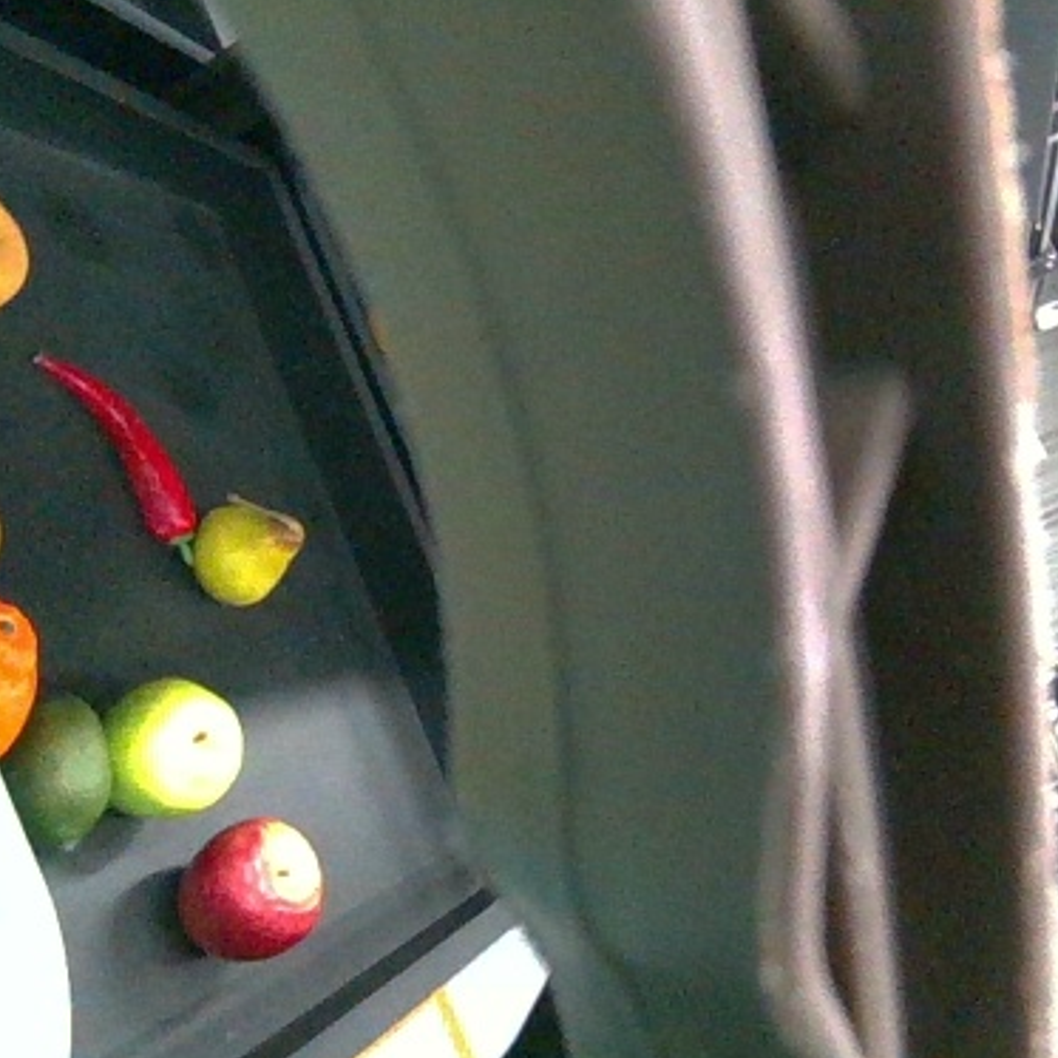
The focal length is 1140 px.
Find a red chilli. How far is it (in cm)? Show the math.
Position in the image: (160, 489)
Opposite edges: (70, 363), (189, 536)
Apparent size = √((189 - 70)² + (536 - 363)²) = 210 px
Actual size ≈ 13.7 cm
Distance = focal length × actual size / apparent size = 1140 × 13.7 / 210 = 74.4 cm
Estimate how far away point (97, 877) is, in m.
0.62
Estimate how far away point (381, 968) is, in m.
0.75
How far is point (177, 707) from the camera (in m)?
0.64
